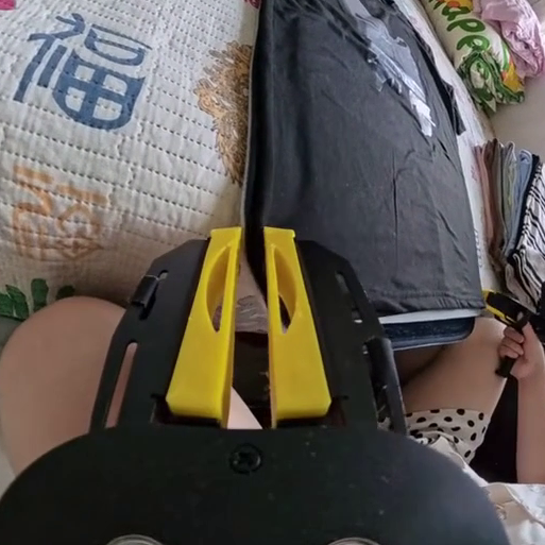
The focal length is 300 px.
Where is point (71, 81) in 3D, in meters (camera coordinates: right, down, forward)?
(-0.157, -0.144, 0.167)

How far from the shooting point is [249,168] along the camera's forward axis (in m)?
0.265

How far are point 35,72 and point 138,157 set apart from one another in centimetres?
11.3

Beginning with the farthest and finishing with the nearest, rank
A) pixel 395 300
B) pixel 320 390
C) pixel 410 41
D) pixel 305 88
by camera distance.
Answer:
pixel 410 41, pixel 395 300, pixel 305 88, pixel 320 390

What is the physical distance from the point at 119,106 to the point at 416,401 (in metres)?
0.885

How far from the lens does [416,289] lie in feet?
1.404

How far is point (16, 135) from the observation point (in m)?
0.148

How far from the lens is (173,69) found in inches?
9.21

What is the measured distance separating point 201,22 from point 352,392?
1.285ft

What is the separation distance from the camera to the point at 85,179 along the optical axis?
0.613 feet

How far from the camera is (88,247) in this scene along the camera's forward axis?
0.742ft

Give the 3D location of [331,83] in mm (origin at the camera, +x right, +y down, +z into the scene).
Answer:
(88, -261, 361)

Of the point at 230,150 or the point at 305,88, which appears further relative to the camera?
the point at 305,88

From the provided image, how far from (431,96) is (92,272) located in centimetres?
87.3

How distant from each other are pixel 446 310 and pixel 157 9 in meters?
0.632

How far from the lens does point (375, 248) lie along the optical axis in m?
0.368

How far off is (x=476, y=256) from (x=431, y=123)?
339mm

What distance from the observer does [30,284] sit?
0.239m

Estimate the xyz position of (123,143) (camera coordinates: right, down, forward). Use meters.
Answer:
(-0.114, -0.096, 0.197)

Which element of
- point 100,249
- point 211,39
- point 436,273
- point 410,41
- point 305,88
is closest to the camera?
point 100,249

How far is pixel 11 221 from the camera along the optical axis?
0.559 feet

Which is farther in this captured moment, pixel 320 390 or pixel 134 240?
pixel 134 240

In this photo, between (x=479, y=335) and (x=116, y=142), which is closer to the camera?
(x=116, y=142)
